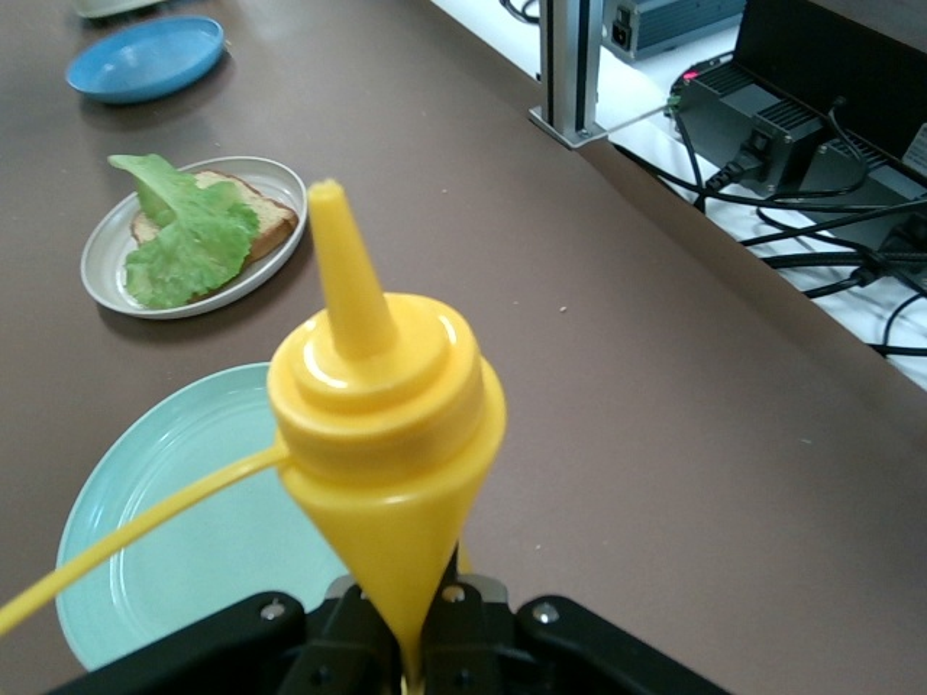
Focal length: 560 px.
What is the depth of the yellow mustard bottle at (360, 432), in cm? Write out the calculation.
Physical span: about 3.8 cm
Edge pixels: (275, 414), (492, 462)
Apparent span = sqrt((492 - 275)^2 + (462 - 414)^2) = 222 px
Distance = focal length * physical span / apparent span = 560 * 3.8 / 222 = 9.6 cm
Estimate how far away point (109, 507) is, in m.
0.339
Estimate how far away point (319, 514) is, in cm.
9.6
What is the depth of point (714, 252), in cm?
42.4
